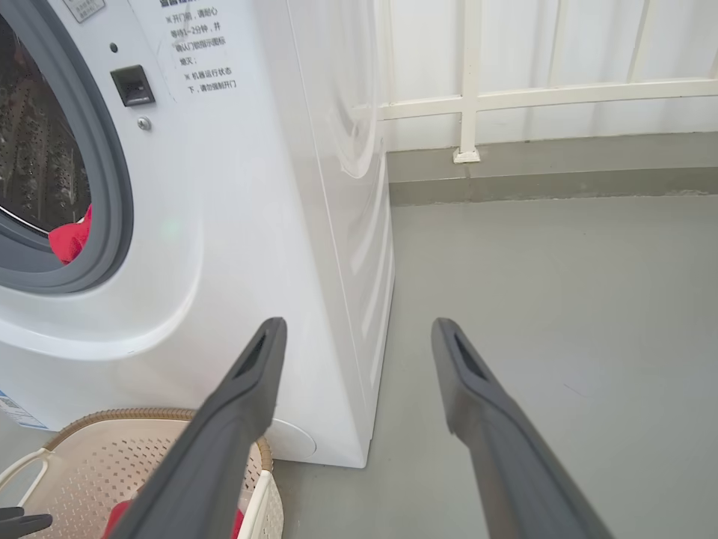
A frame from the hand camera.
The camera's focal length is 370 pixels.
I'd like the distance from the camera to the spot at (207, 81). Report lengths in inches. 8.2 in
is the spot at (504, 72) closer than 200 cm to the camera yep
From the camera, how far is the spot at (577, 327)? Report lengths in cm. 64.3 cm
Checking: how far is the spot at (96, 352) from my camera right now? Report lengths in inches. 15.5 in
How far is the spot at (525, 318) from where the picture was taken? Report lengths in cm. 67.8 cm
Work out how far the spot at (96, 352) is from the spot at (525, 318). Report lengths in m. 0.664 m
